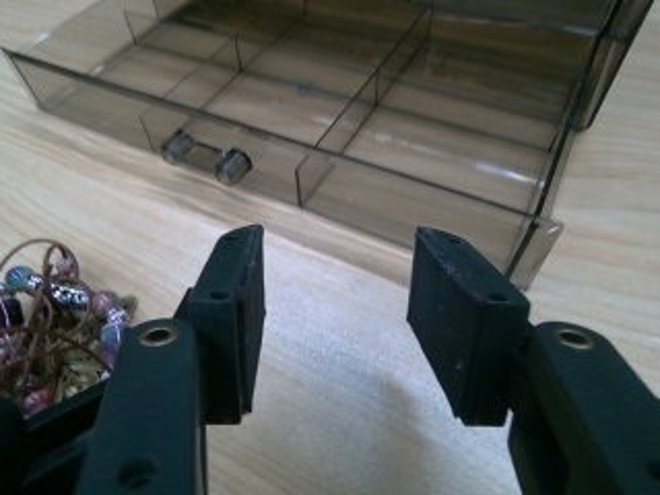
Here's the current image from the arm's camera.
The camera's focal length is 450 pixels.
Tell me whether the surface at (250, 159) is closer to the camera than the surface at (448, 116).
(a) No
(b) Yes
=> (b)
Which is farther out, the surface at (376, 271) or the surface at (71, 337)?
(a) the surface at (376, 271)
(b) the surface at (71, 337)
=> (a)
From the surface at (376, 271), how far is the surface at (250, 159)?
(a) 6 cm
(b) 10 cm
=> (a)
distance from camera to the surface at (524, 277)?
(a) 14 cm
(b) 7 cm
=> (a)
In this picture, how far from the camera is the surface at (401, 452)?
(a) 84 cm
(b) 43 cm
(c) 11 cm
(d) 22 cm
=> (c)
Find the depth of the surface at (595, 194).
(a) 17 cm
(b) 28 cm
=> (a)
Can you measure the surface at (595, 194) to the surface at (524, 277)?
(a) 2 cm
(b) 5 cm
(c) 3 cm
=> (b)
